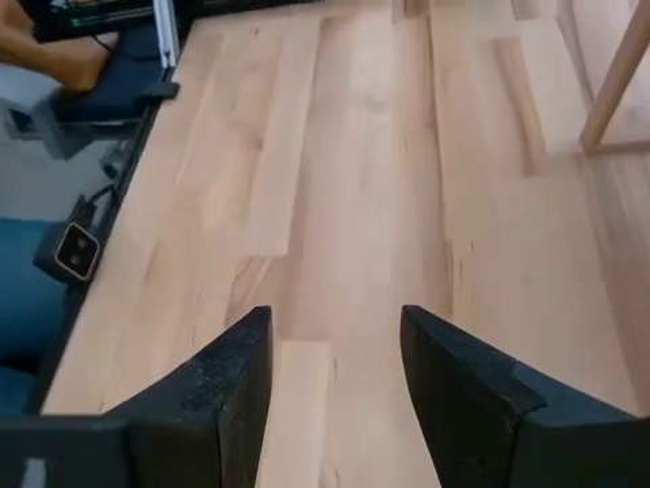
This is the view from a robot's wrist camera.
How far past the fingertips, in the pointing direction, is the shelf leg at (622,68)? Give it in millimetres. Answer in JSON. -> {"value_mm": 255}
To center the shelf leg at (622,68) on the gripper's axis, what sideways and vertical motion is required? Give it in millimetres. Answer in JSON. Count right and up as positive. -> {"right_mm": 230, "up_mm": 67}
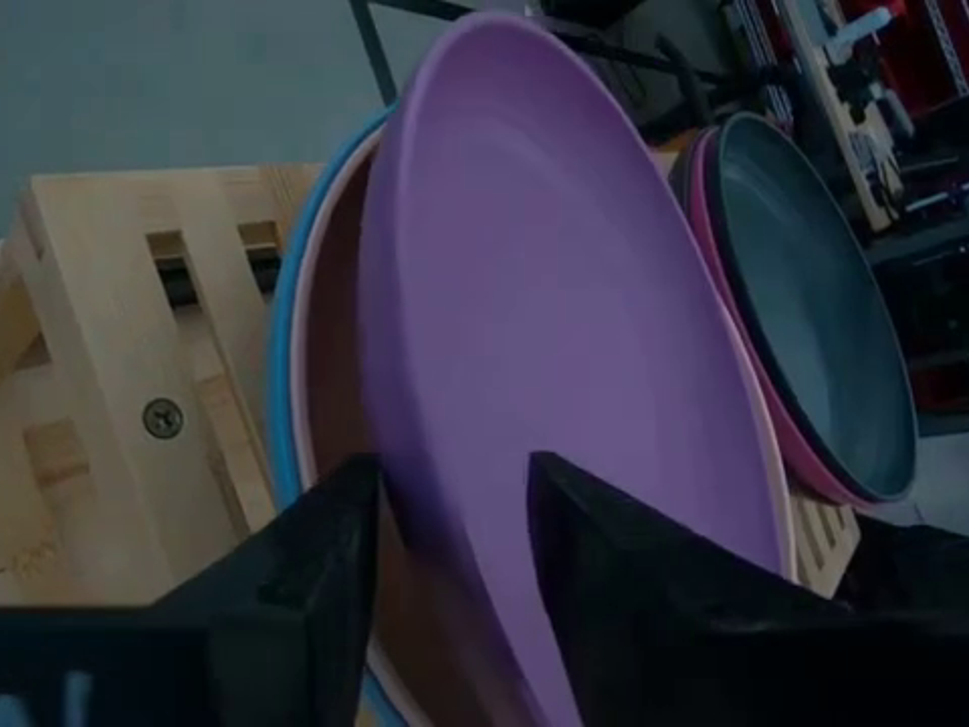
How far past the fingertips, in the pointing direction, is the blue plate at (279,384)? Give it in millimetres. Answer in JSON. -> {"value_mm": 9}
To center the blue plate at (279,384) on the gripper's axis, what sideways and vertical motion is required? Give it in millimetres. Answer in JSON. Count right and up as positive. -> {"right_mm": -31, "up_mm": 14}
